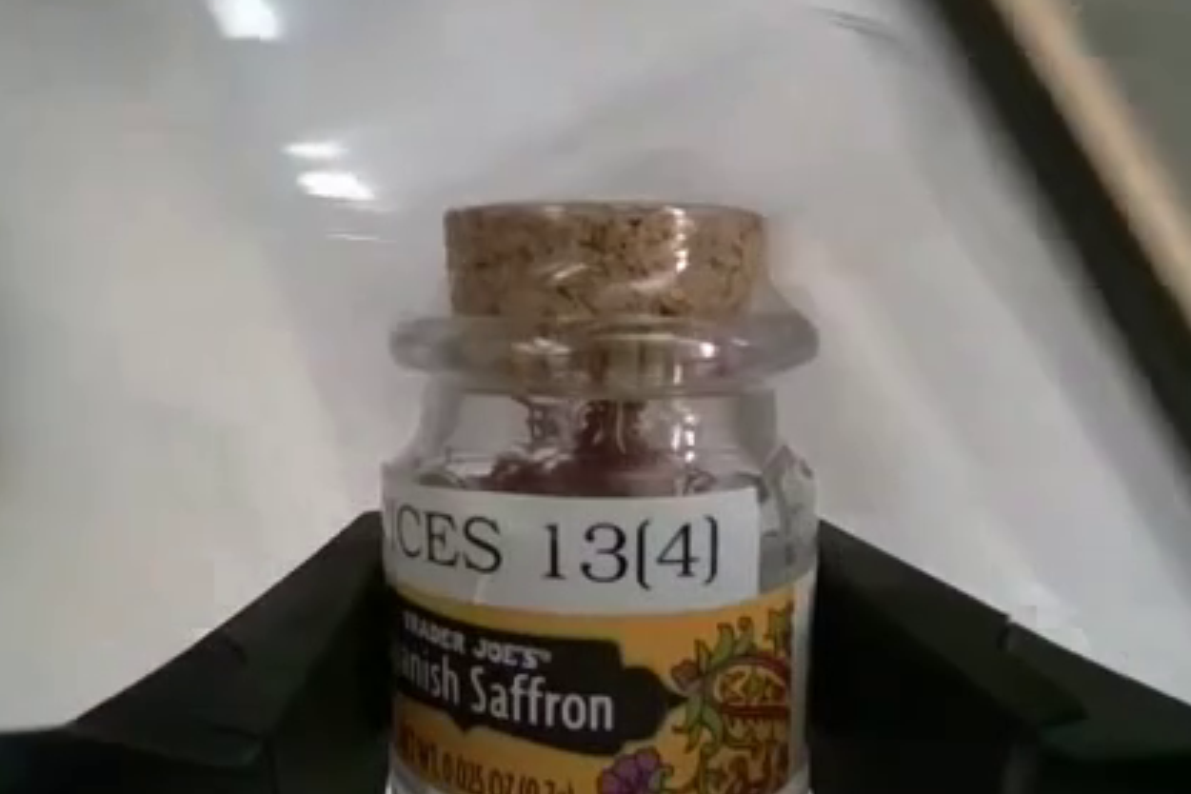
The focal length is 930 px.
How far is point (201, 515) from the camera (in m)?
0.38
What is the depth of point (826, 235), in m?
0.36
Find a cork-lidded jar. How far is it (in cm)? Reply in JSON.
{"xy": [598, 515], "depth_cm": 7.9}
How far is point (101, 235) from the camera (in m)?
0.40
